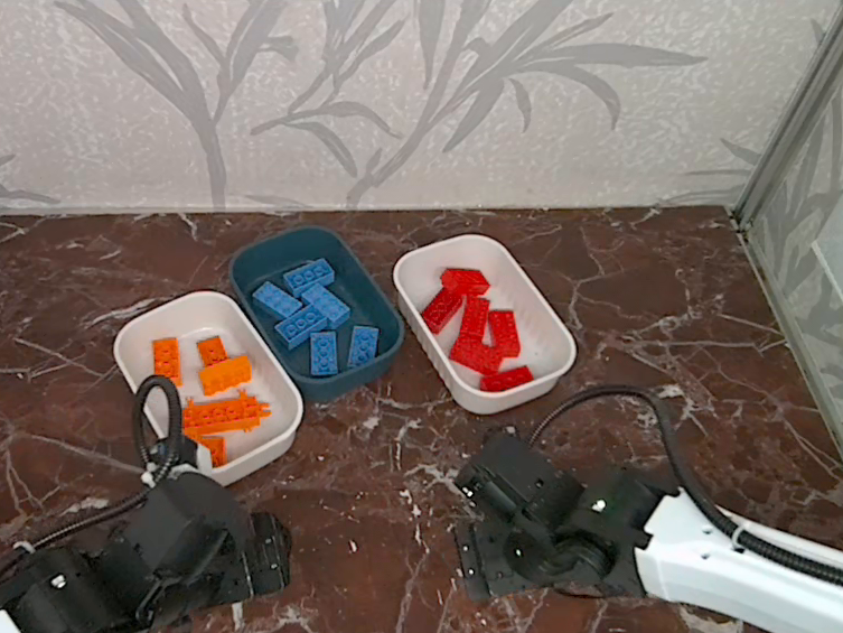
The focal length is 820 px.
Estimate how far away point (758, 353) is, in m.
1.076
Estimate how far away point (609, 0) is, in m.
1.018
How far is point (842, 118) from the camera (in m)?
1.068
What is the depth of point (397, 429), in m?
1.005
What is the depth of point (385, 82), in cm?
110.4
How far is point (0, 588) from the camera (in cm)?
53.8
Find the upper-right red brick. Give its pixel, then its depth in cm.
(505, 336), 107.5 cm
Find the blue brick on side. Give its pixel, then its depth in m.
(308, 276), 1.125 m
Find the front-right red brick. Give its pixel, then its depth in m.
(440, 309), 1.083 m
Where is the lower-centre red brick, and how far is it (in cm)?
(471, 348), 105.8 cm
